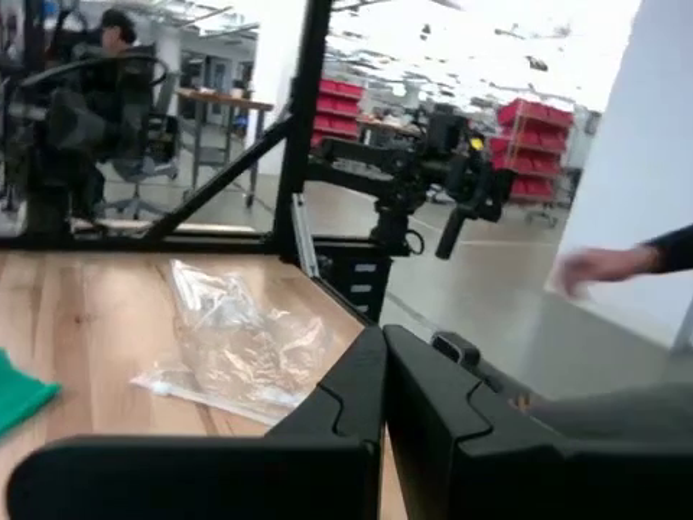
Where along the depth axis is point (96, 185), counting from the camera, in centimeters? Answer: Approx. 67.3 centimeters.
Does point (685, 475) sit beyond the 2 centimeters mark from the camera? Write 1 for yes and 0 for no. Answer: 1
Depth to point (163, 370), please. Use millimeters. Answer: Approx. 431 millimeters.
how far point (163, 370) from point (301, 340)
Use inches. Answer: Approx. 6.3 inches.
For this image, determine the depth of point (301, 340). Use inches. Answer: Approx. 21.2 inches.
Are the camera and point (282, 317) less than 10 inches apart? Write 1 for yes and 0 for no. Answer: 0
